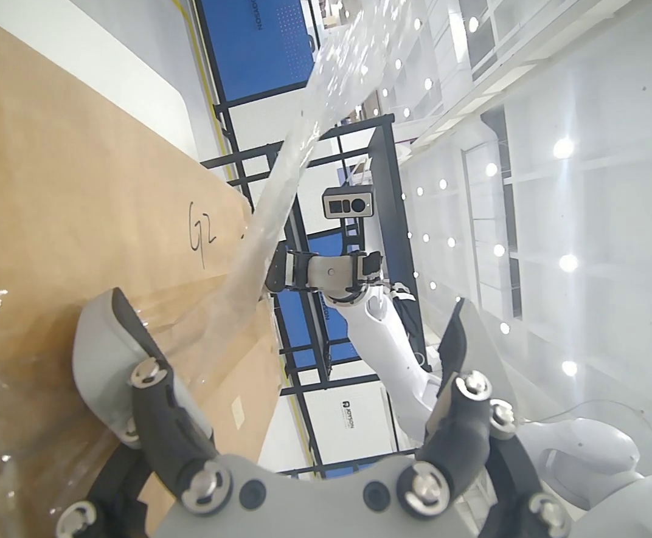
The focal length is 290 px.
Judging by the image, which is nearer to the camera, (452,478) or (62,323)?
(452,478)

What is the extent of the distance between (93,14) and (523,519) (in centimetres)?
213.1

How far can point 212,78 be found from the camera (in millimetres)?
2844

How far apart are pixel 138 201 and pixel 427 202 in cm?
651.6

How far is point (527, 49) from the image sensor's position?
354.7 centimetres

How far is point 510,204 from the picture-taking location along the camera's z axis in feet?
14.92

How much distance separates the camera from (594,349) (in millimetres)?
3665

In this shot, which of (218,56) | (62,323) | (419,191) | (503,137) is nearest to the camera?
(62,323)

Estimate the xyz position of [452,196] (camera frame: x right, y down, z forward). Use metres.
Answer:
(2.334, -1.330, 5.487)

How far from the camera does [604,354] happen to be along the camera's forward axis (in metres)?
3.55

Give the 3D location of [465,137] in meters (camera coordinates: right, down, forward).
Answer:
(2.340, -2.201, 5.016)

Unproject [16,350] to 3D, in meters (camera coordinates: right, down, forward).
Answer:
(-0.085, 0.022, 0.071)

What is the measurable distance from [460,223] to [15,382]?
5.97 metres

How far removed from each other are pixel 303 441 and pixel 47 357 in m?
3.97

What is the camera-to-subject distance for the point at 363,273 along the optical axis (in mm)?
313

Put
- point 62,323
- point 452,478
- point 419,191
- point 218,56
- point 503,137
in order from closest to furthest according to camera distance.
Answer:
point 452,478 < point 62,323 < point 218,56 < point 503,137 < point 419,191

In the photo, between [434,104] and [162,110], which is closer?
[162,110]

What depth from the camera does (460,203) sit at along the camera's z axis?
5.32 meters

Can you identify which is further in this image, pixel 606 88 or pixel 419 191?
pixel 419 191

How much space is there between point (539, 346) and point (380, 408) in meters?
2.89

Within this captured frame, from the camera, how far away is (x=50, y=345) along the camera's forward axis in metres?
0.08

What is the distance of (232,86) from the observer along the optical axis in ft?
9.22

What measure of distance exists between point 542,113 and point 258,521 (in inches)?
209.22
